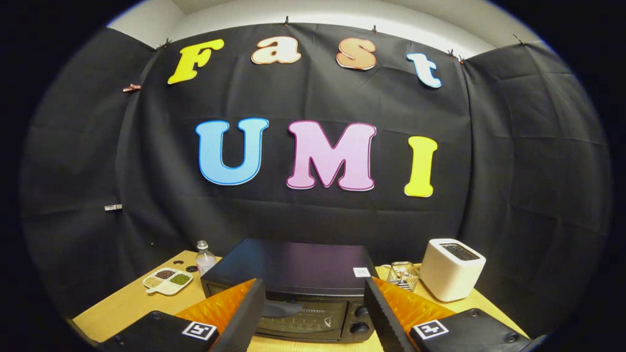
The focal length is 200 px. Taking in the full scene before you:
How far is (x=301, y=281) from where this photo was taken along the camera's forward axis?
0.975 ft

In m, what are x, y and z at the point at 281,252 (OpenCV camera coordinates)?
(-0.070, 0.192, 0.416)

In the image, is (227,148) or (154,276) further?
(227,148)

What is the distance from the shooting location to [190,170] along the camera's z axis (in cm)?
77.6

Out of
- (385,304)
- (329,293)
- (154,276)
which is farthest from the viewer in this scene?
(154,276)

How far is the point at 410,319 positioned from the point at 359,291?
0.24 meters

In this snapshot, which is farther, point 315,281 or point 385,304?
point 315,281

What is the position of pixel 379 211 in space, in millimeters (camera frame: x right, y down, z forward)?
(278, 162, 809)

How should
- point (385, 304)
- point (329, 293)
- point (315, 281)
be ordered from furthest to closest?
point (315, 281)
point (329, 293)
point (385, 304)

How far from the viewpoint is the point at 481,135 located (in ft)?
2.70

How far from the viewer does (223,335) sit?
0.181ft

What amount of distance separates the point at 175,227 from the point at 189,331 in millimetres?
915

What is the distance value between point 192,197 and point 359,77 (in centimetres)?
96.7

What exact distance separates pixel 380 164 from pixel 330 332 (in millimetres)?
725

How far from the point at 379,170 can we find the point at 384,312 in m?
0.79

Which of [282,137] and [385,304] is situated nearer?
[385,304]

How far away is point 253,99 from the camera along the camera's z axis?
31.68 inches

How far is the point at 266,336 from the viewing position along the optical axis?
284mm

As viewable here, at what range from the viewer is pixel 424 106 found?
2.825ft

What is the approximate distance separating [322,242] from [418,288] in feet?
1.42

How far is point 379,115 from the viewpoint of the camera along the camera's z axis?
84.1 cm

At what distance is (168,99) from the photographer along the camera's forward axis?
2.518 ft

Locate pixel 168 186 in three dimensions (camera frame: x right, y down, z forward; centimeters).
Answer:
(-62.1, 3.0, 72.7)
